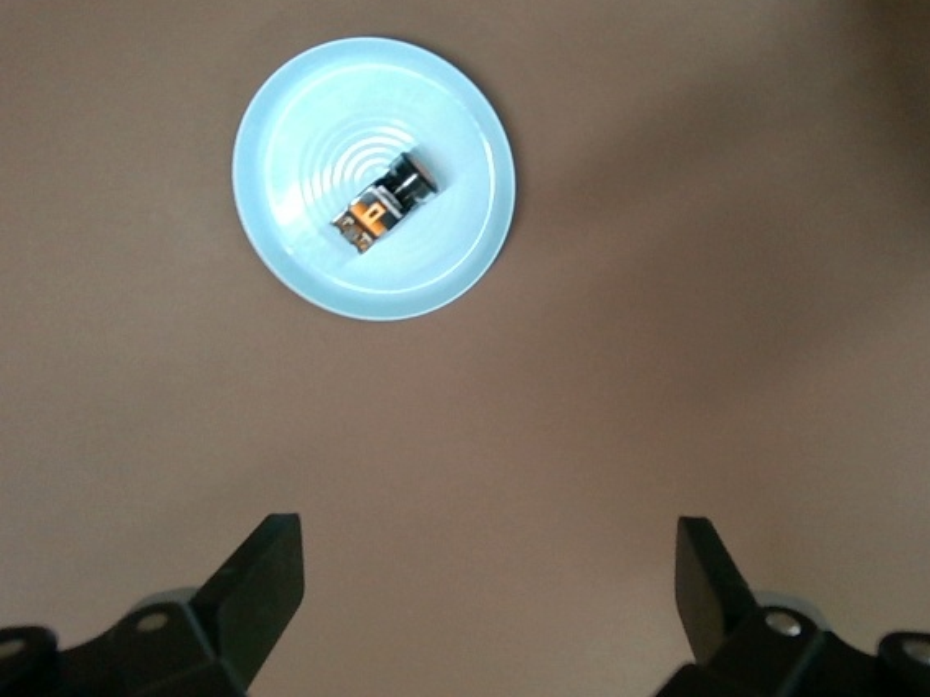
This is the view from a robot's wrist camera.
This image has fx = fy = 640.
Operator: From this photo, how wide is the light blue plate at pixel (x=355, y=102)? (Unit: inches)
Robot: ~7.3 in
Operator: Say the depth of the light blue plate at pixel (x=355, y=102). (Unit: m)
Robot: ~0.415 m
